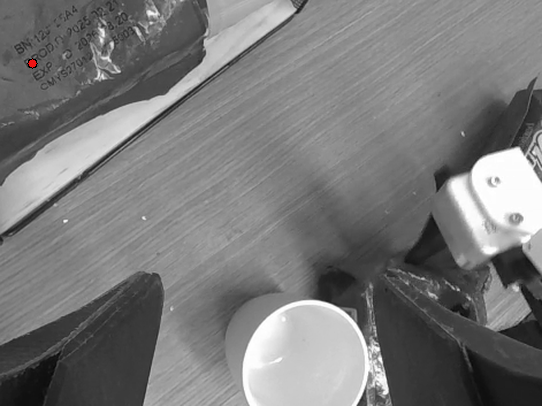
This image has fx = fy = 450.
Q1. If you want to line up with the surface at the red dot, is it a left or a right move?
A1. left

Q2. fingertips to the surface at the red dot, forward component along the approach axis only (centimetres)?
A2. 4 centimeters

